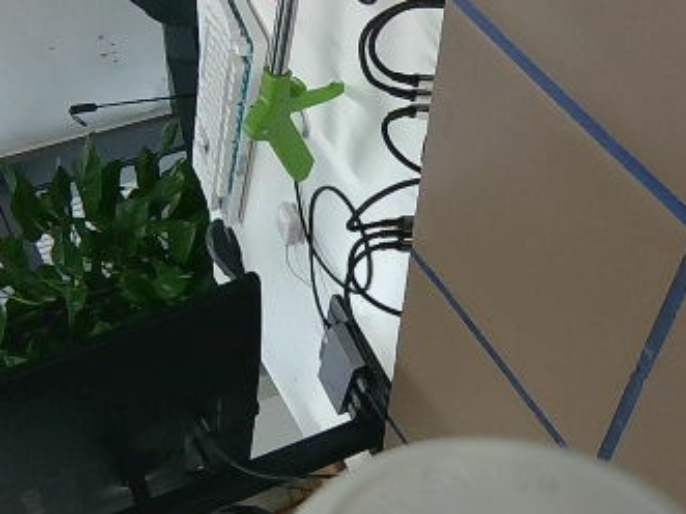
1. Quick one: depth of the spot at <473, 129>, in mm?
Depth: 633 millimeters.
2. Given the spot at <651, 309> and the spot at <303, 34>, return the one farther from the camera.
The spot at <303, 34> sits farther back.
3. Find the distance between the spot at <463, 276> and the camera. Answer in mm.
It's 714 millimeters away.
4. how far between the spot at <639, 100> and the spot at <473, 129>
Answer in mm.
168 millimeters or so.
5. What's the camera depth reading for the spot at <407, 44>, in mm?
779 millimeters or so.
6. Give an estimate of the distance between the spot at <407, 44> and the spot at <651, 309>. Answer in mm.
Straight line: 346 millimeters.
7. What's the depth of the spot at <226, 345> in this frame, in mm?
It's 1019 millimeters away.
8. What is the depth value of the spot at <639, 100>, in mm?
About 478 millimeters.
